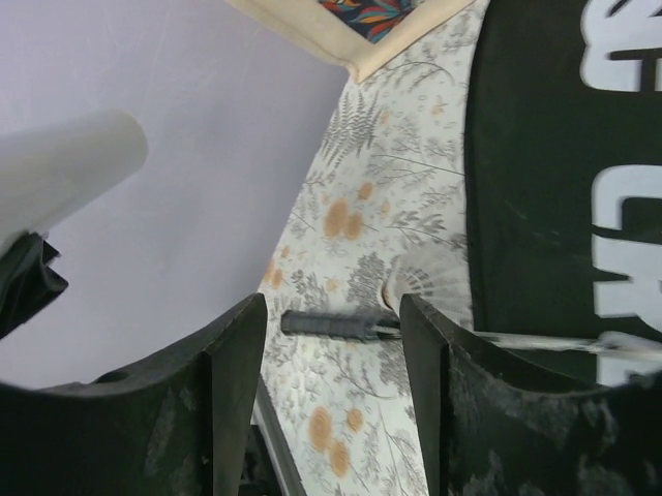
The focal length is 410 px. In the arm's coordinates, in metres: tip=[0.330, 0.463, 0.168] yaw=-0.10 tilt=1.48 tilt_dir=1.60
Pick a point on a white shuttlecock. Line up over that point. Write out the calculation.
White shuttlecock: pixel (432, 271)
Where the gripper would land: (546, 361)
Error right in the image ~ -0.072 m
Error up in the image ~ 0.089 m
Image right, in the arm's axes = (cos(yaw), sin(yaw)) = (cos(-0.10), sin(-0.10)) = (0.995, -0.100)
Image up, in the arm's axes = (-sin(yaw), cos(yaw)) = (0.100, 0.995)
Move = error right * image right + error up * image up = -0.072 * (0.995, -0.100) + 0.089 * (0.100, 0.995) = (-0.063, 0.096) m
Goal = tip + move = (0.330, 0.463) + (-0.063, 0.096) = (0.267, 0.559) m
Length of the move = sqrt((-0.063)**2 + 0.096**2) = 0.115 m
Lined up before the move (within 0.02 m)? 0.115 >= 0.02, so no
